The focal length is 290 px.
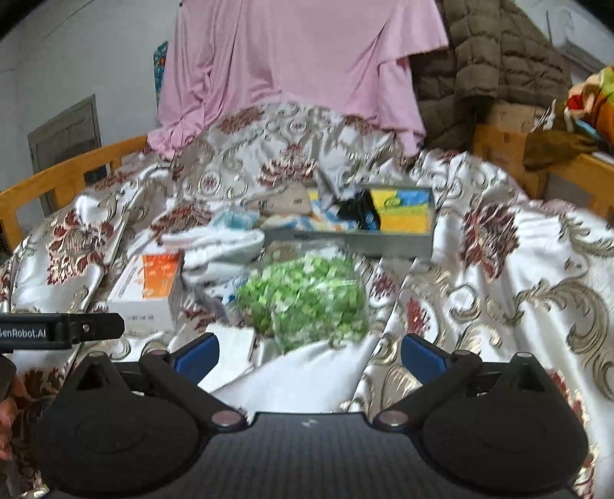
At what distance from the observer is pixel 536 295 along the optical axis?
22.1cm

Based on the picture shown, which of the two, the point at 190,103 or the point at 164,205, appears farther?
the point at 190,103

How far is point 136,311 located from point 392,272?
30.1 centimetres

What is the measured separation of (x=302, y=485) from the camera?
0.037m

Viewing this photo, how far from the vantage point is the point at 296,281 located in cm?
29.2

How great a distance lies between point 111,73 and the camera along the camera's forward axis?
1.019 meters

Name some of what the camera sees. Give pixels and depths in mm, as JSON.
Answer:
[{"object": "grey tray", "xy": [357, 242], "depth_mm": 376}, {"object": "flowered bedcover", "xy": [518, 269], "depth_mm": 255}, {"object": "white cloth", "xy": [215, 246], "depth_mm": 328}, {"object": "orange box", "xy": [150, 292], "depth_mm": 278}, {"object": "green bag", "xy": [307, 299], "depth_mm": 263}]

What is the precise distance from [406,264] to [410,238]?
0.034 metres

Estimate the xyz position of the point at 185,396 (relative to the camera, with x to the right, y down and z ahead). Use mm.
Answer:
(-32, 33, 62)

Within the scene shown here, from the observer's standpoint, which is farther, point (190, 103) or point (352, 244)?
point (190, 103)

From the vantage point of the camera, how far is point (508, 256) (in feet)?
0.915

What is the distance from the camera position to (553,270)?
0.705 ft

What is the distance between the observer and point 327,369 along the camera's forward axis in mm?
226

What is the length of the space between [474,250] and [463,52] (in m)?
0.607

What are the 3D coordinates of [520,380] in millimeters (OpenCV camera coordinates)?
(66, 36, 67)

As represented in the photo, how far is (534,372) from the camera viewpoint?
64 millimetres

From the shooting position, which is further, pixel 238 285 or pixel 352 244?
pixel 352 244

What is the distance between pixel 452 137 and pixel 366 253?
0.567m
